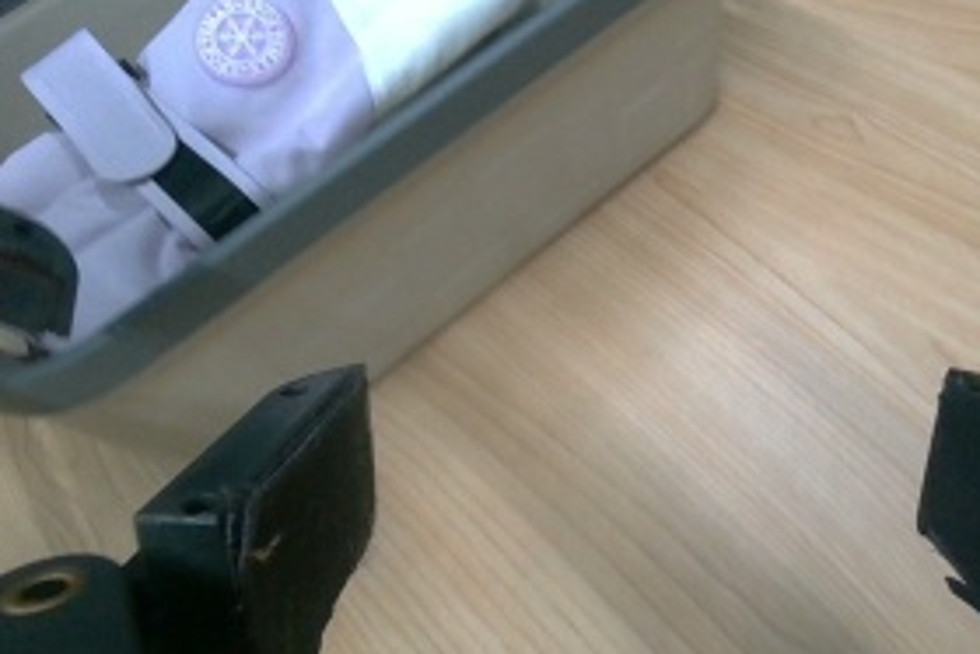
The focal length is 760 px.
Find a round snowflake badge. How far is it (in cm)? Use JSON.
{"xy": [246, 36], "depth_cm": 23.9}
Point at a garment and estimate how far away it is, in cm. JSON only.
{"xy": [302, 43], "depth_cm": 24.2}
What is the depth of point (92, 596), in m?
0.062
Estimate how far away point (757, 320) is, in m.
0.247
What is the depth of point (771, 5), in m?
0.317
